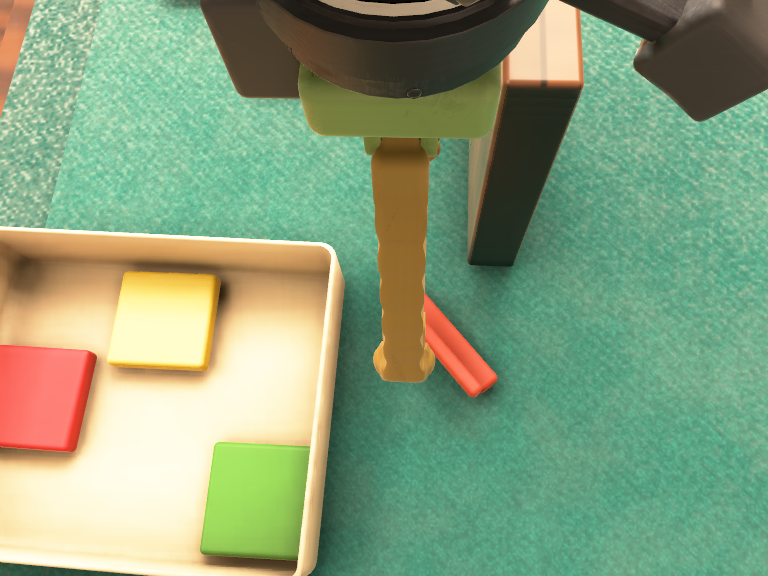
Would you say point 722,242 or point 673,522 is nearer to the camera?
point 673,522

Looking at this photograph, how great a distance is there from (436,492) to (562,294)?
14.3cm

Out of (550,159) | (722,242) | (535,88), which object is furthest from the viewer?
(722,242)

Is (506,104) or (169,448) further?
(169,448)

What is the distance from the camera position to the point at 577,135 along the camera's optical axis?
433 mm

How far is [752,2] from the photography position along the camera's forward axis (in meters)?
0.130

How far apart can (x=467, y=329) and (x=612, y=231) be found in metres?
0.115

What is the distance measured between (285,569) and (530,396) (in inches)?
6.67

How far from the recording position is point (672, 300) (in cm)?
39.2

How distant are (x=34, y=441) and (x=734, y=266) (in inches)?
17.08

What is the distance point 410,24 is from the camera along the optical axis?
0.120m

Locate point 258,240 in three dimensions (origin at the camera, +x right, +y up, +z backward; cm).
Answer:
(-7.2, 2.7, -36.4)

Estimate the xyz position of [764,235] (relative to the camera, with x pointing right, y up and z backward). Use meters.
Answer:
(0.241, 0.033, -0.403)

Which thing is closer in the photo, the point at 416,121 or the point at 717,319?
the point at 416,121

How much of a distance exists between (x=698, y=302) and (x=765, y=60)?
0.954ft

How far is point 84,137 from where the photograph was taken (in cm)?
45.3

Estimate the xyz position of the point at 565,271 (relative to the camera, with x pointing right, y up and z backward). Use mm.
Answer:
(115, 10, -401)

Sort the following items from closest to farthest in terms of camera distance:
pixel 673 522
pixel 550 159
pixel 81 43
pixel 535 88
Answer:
pixel 535 88 → pixel 550 159 → pixel 673 522 → pixel 81 43

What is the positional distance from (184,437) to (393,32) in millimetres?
314

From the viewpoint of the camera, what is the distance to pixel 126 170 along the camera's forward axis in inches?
17.40

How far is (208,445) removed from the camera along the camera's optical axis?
0.374 m

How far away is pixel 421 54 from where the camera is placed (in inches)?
4.87

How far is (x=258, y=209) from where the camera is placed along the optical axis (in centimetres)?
42.7
